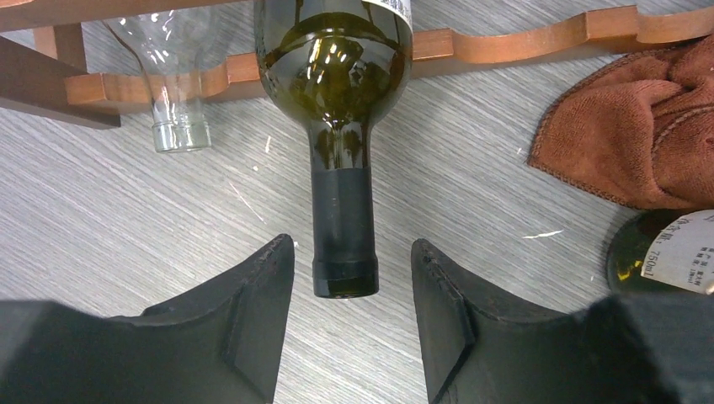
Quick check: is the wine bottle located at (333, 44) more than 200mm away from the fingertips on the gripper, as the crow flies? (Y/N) N.
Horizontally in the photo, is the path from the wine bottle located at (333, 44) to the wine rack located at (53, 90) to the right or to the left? Left.
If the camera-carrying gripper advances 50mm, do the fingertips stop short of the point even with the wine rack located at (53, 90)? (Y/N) Y.
